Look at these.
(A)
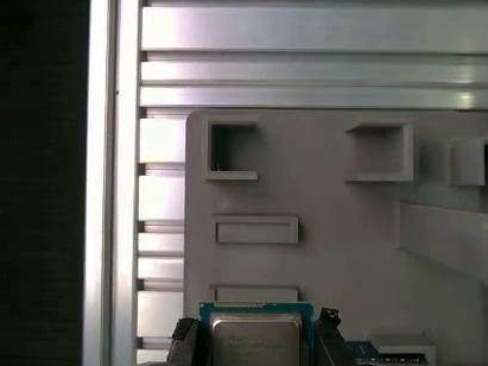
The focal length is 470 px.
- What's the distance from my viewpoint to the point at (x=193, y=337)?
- 14.1 cm
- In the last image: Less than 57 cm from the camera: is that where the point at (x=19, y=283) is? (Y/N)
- N
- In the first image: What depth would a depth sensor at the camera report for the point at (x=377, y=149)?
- 32.2 cm
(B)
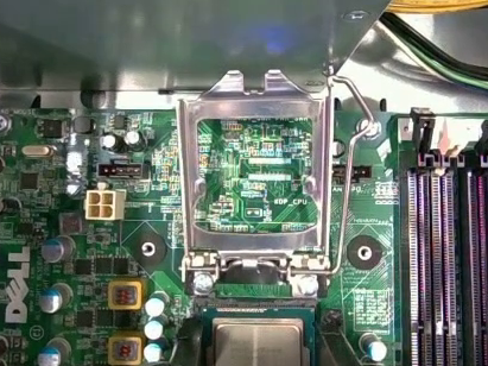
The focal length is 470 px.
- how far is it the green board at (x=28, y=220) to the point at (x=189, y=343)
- 7.5 cm
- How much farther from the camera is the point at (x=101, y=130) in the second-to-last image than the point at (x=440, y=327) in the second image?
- 16.5 cm
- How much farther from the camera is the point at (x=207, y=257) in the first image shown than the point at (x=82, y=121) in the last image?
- 15.6 cm
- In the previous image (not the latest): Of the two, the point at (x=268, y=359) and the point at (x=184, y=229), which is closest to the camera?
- The point at (x=268, y=359)
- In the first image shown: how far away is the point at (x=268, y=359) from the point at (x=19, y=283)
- 119.7 cm
